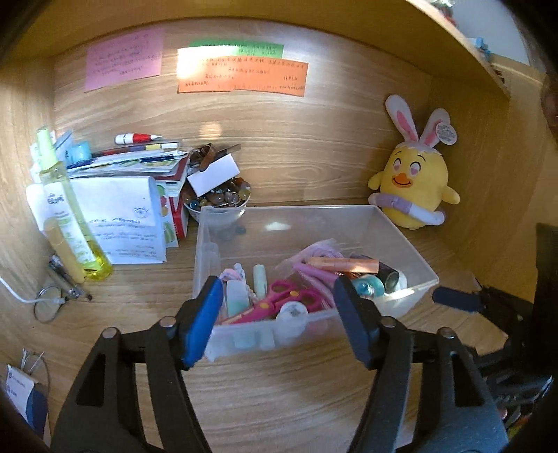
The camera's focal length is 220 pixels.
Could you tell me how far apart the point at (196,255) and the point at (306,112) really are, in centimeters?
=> roughly 29.8 cm
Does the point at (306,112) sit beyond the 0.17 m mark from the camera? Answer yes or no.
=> yes
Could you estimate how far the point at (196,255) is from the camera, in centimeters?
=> The point at (196,255) sits about 18.7 cm away.
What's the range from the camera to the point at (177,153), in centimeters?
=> Estimated at 23.2 cm.
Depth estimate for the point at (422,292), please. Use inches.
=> Roughly 7.7 in from the viewpoint.
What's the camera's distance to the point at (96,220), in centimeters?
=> About 19.5 cm.
